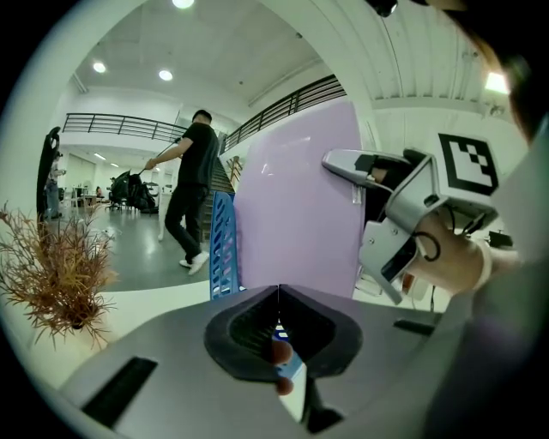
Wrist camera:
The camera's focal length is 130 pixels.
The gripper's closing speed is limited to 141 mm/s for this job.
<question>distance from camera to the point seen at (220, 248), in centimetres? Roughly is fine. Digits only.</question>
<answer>24</answer>
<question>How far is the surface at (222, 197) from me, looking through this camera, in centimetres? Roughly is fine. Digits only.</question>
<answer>24</answer>
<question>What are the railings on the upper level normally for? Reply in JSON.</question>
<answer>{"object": "railing", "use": "keeping people from falling off the edge"}</answer>
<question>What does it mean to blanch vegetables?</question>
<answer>Boil them briefly, then cool in ice water</answer>
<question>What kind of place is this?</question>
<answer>It is a bright, open indoor space that looks like an office or workshop with an upper level.</answer>
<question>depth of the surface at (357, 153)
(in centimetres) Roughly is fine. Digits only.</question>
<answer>11</answer>
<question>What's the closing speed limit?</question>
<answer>141 mm/s</answer>
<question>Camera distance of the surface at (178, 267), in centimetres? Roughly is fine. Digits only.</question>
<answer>121</answer>
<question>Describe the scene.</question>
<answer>A fisheye view looks past dark gripper jaws toward a pale purple panel, with a blue perforated object beside it and a reddish-brown plant at the left. On the right, a hand holds a grey and white device with a black-and-white square marker. Behind, a person in dark clothes walks through a bright, open indoor space with railings above.</answer>
